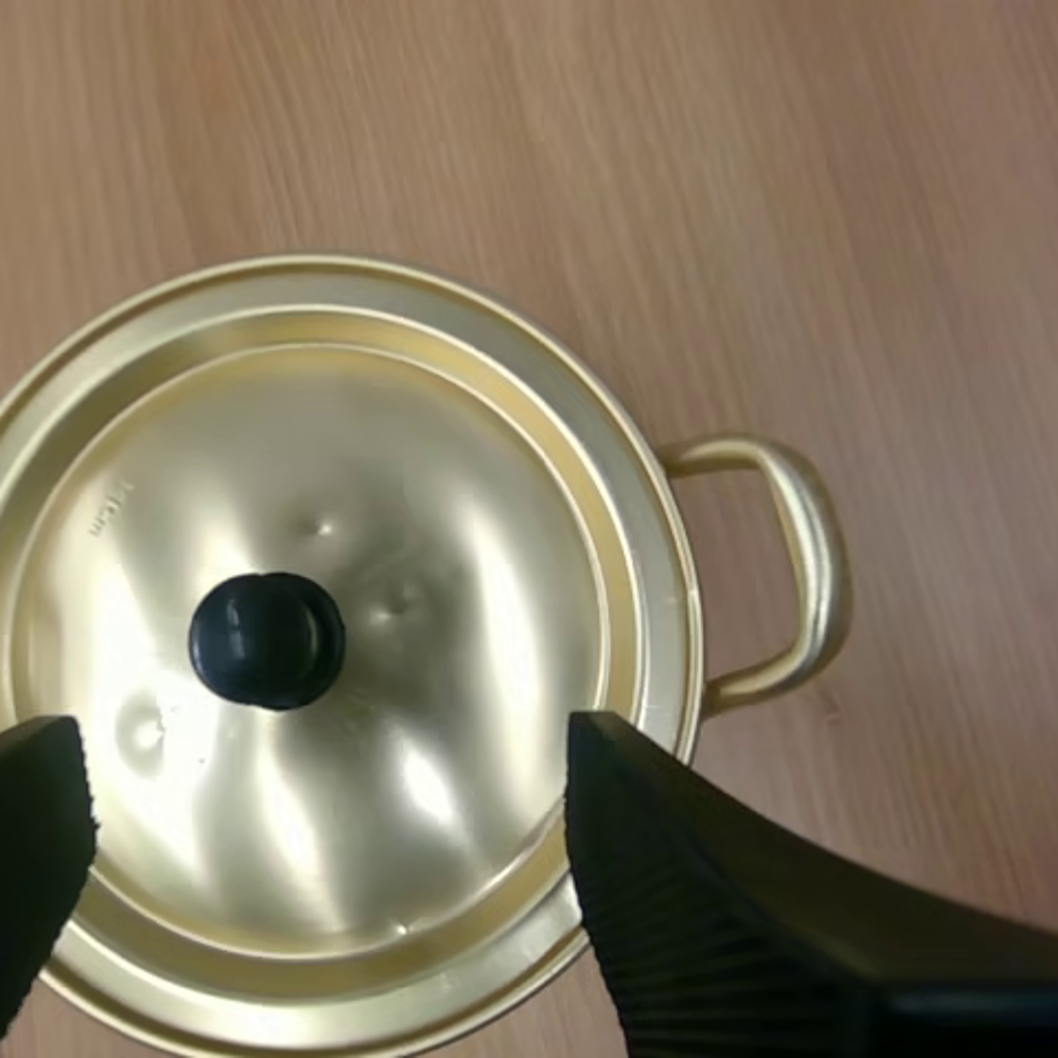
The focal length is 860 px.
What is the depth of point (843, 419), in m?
0.253
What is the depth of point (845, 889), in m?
0.068
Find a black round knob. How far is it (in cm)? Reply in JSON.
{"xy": [267, 629], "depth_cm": 16.0}
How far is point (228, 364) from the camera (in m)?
0.199
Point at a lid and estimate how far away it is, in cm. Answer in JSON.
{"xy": [307, 527], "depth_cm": 19.1}
